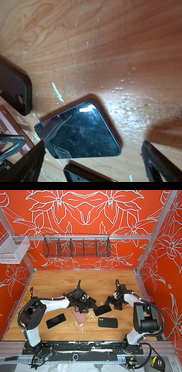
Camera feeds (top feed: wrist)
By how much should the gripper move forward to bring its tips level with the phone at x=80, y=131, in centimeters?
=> 3.2 centimeters
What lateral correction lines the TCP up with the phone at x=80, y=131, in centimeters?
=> left: 1.6 centimeters
